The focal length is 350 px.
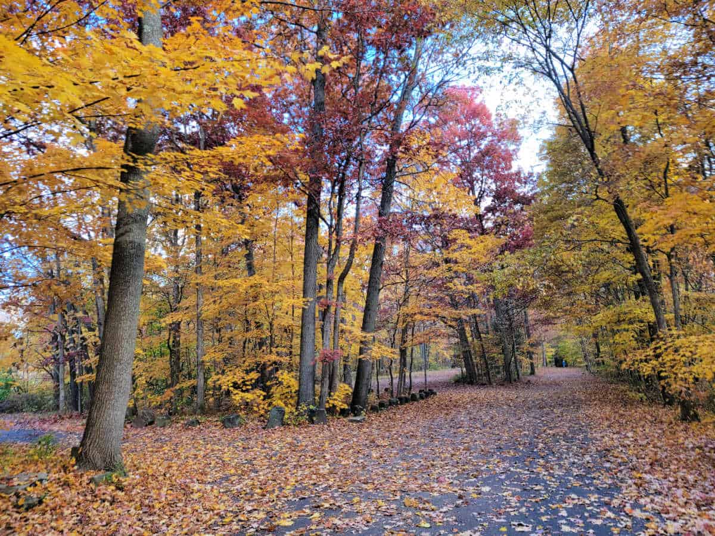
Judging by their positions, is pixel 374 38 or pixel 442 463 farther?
pixel 374 38

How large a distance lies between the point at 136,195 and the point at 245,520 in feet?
13.9

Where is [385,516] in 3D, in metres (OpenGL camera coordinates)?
(0.30, -2.73, -3.87)

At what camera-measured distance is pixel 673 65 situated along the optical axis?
520cm

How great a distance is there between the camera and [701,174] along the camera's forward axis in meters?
6.19

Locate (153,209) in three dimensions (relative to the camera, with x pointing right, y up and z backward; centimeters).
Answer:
(-376, 107, -648)

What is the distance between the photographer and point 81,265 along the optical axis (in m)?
13.4

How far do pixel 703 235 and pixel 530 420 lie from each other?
17.8ft

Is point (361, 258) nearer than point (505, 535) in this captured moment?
No

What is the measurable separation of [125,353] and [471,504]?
5.07 metres

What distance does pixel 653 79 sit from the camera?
652 cm

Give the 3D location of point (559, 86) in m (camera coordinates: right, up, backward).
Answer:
(5.29, 4.78, -9.24)

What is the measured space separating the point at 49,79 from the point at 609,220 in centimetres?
1221

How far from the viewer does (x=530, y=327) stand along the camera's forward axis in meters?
22.2

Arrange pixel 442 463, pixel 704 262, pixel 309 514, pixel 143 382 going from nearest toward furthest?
pixel 309 514
pixel 442 463
pixel 704 262
pixel 143 382

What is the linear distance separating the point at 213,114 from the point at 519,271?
35.4 feet

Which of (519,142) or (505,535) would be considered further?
(519,142)

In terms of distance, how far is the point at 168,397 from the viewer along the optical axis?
11.9m

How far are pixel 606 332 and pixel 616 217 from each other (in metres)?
7.02

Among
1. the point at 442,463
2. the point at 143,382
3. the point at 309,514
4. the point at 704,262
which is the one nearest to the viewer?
the point at 309,514

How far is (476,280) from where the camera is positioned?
1716 cm

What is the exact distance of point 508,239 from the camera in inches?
706

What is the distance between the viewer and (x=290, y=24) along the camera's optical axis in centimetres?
869
